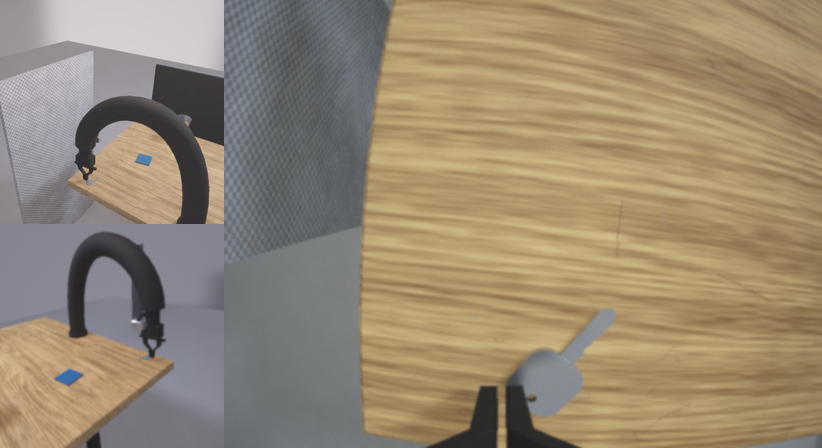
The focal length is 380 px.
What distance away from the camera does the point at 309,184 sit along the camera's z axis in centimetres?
64.4

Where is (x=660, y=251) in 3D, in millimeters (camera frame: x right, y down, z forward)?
(54, 10, 141)

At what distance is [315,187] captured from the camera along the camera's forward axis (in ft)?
2.195

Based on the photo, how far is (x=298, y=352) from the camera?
1043 mm

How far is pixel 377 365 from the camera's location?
14.0 cm

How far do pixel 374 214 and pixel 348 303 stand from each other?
1045 millimetres

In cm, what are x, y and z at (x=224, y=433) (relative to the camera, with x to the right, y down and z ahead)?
(-124.8, 84.5, 105.3)

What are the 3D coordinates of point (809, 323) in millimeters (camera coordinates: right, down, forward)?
(146, 46, 149)

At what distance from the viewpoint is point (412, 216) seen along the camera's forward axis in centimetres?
13.6

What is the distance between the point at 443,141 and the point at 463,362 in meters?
0.085

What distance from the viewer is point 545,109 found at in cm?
13.5

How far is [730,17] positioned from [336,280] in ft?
3.731

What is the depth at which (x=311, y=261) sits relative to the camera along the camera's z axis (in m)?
1.022

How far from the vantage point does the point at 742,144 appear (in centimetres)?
14.0

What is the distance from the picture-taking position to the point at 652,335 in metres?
0.144
